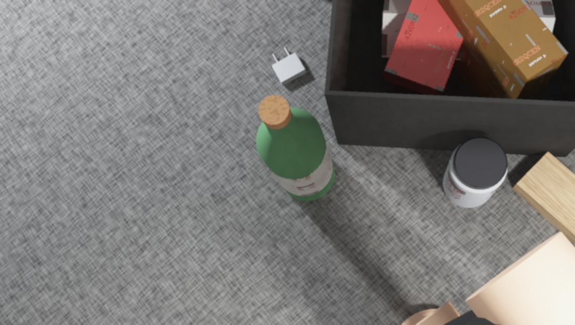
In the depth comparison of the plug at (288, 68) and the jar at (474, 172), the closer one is the jar.
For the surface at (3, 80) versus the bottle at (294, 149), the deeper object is the surface at (3, 80).
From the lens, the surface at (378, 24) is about 100.7 centimetres away.
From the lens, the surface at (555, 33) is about 96.9 centimetres away.
